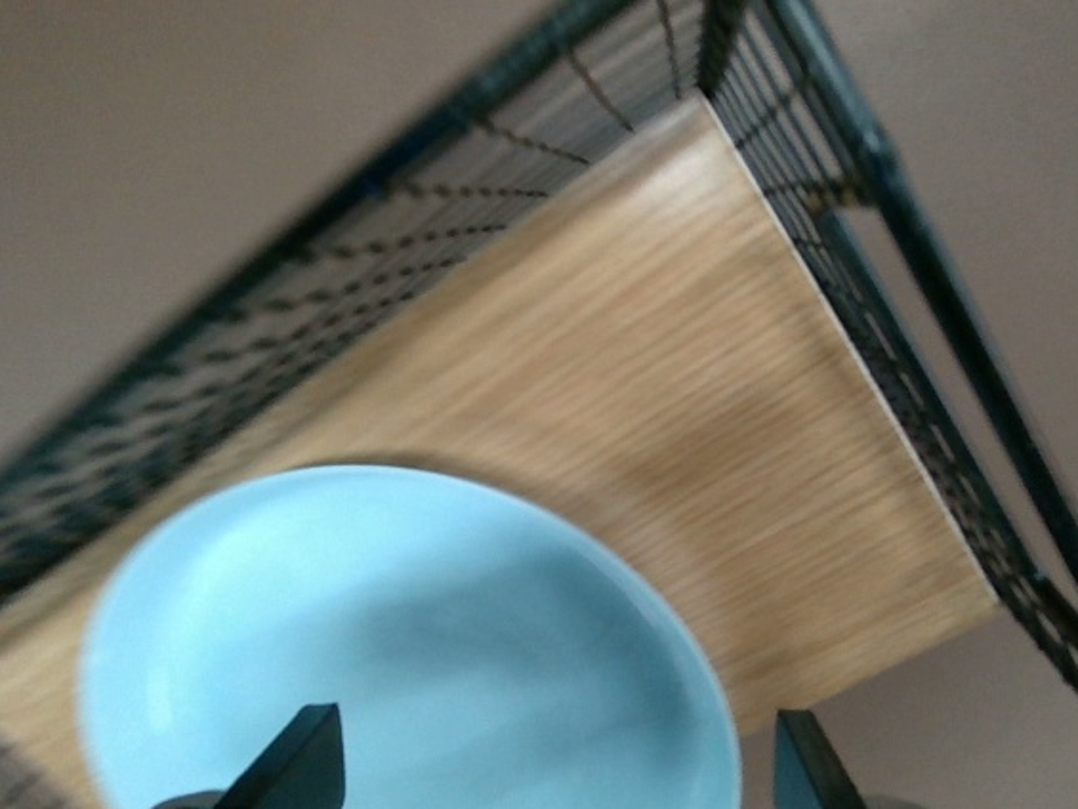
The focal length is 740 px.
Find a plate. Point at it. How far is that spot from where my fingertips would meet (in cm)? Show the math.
Where the fingertips would meet: pixel (566, 729), depth: about 16.4 cm
Plate: pixel (540, 743), depth: about 20.9 cm
Forward = object depth - fingertip depth = 20.9 - 16.4 = 4.5 cm
Right of the fingertips: about -1.0 cm
Down from the fingertips: about 2.0 cm
Distance = sqrt(forward^2 + right^2 + down^2) = sqrt(4.5^2 + (-1.0)^2 + 2.0^2) = 5.0 cm
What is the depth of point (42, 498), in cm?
14.3
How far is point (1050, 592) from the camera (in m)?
0.145
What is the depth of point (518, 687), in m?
0.204
